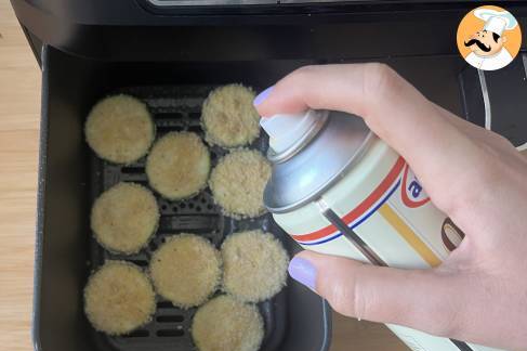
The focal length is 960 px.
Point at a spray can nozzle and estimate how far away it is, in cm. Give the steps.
Pixel: (291, 131)
Opposite edges: (269, 144), (327, 112)
Apparent size = √((327 - 269)² + (144 - 112)²) = 66 px
True size ≈ 3.4 cm
Distance = focal length · true size / apparent size = 960 · 3.4 / 66 = 49.5 cm
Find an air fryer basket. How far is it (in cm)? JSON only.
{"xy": [79, 252], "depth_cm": 66.5}
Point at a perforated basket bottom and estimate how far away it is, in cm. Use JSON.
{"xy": [178, 220], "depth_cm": 69.7}
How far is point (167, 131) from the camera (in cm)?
70.7
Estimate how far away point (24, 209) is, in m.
0.670
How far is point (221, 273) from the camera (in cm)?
67.9
